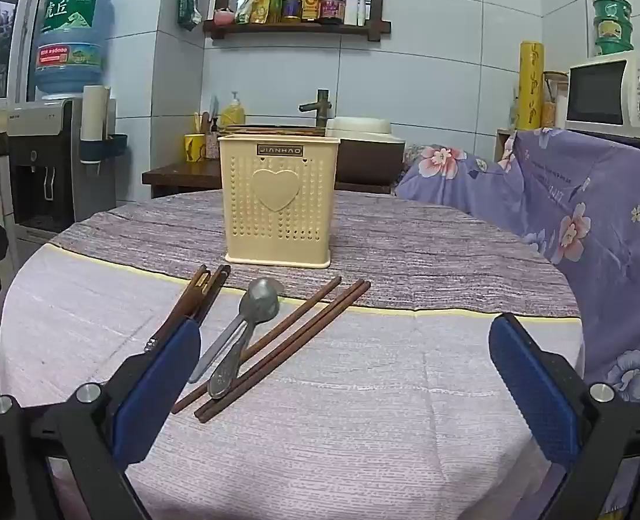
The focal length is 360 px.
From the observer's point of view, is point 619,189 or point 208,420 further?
point 619,189

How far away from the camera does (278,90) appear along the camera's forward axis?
1369 mm

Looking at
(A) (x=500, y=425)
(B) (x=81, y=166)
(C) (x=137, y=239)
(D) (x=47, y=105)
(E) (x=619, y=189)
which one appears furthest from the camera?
(B) (x=81, y=166)

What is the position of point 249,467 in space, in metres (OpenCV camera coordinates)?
(-0.042, 0.121, 0.180)

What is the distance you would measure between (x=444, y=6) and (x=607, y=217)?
1127 mm

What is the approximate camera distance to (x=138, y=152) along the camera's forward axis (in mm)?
1107

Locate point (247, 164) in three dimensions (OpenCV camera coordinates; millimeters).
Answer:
(-85, -110, 403)

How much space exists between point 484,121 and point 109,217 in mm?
1423

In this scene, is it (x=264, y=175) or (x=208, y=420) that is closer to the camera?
(x=208, y=420)

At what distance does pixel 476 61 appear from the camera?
123.6 cm

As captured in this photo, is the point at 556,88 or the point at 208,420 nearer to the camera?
the point at 208,420

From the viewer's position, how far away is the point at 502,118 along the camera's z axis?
131.5 centimetres

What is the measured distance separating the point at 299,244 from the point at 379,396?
24.2 centimetres

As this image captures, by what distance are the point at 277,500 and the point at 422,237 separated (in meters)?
0.48

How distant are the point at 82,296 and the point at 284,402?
0.27 metres

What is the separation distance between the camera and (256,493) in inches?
6.41

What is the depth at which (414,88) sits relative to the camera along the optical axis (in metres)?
1.31

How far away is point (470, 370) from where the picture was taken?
261 mm

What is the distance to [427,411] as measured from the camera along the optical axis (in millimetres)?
224

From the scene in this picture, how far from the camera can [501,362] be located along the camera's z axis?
0.10 meters

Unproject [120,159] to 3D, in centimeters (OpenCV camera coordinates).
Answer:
(-73.1, -33.9, 112.2)

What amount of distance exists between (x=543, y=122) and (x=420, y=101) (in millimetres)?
516

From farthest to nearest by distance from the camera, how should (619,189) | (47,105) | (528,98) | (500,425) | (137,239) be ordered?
(528,98) → (47,105) → (619,189) → (137,239) → (500,425)
